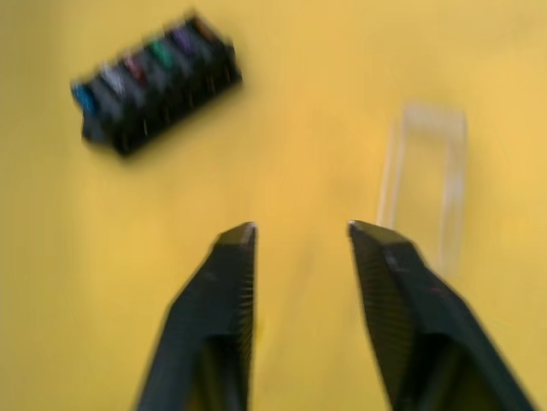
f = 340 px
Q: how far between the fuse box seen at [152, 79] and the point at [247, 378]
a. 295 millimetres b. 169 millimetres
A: b
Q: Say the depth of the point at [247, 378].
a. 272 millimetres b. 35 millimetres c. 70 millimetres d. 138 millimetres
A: c
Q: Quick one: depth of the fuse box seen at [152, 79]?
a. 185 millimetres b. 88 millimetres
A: a
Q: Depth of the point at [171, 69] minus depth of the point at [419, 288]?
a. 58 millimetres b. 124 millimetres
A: b
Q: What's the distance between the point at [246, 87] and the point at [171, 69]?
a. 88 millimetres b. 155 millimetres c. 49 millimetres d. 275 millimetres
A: c
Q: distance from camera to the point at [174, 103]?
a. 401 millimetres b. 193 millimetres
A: b
